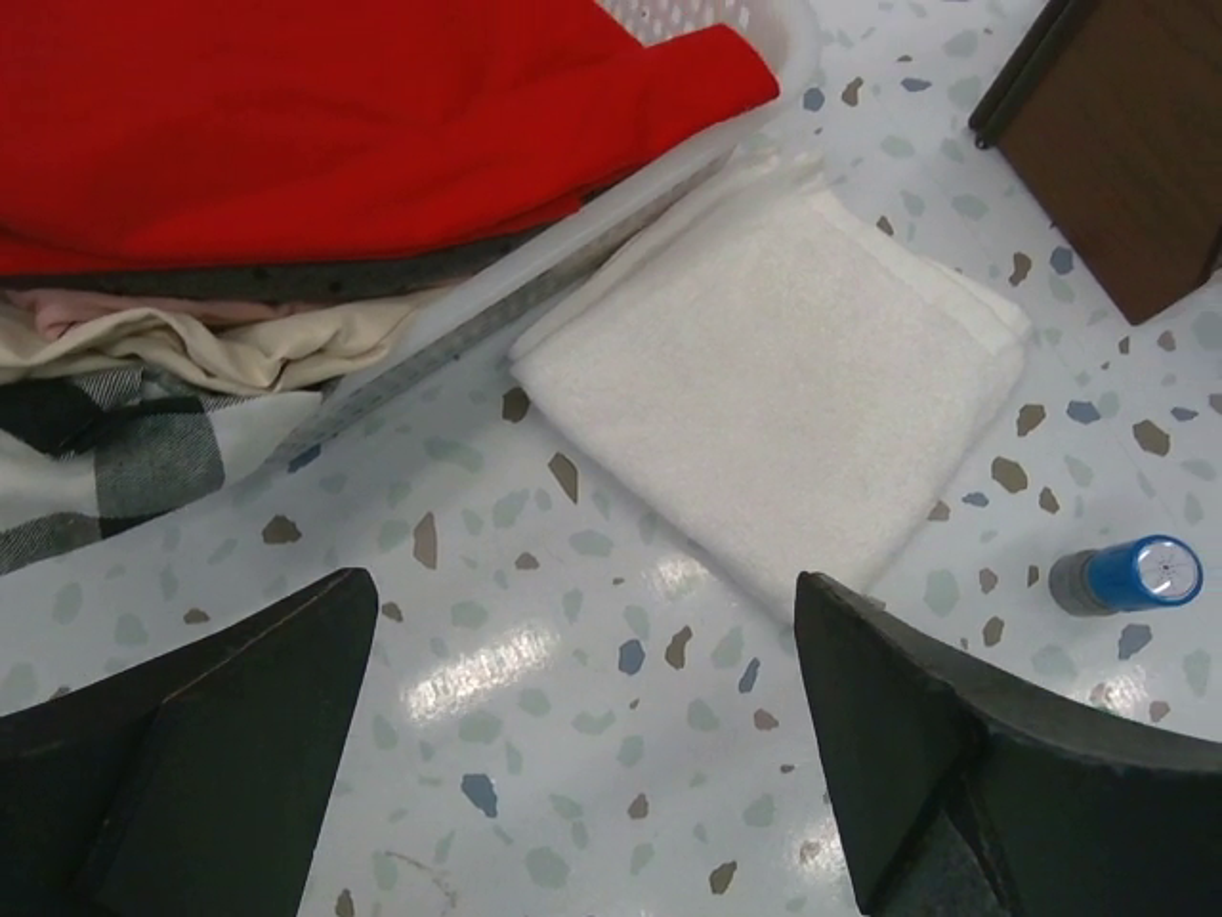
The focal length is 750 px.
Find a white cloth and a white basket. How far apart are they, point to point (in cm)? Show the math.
White cloth: at (778, 373), depth ~ 33.7 cm
White basket: at (506, 281), depth ~ 27.4 cm
Difference in the image plane ~ 11.6 cm
Depth difference = 33.7 - 27.4 = 6.3 cm
Straight-line distance = sqrt(difference in the image plane**2 + depth difference**2) = sqrt(11.6**2 + 6.3**2) = 13.2 cm
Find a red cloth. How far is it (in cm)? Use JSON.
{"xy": [180, 132], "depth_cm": 21.5}
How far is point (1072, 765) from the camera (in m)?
0.06
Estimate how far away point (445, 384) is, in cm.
37.9
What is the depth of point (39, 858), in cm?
6.2
